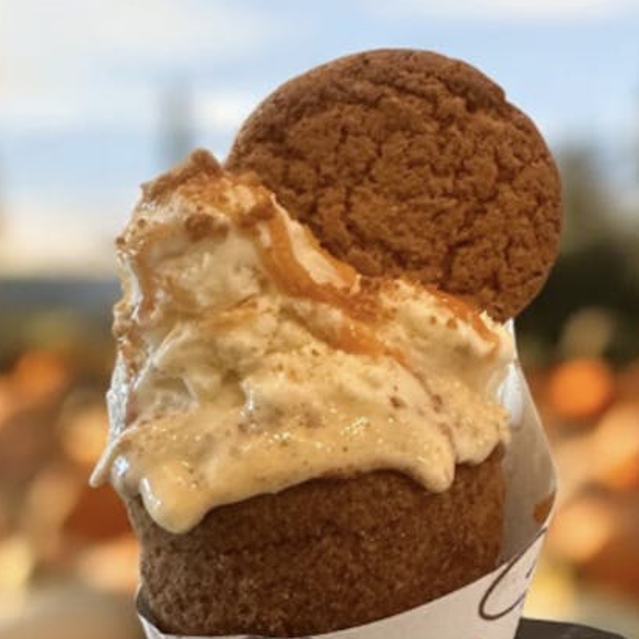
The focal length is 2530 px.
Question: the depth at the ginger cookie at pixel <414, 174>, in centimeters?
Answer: 50.8 cm or so.

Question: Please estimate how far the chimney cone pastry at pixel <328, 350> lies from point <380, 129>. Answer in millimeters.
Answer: Looks like 45 mm.

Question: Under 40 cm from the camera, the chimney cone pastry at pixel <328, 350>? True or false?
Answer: False.

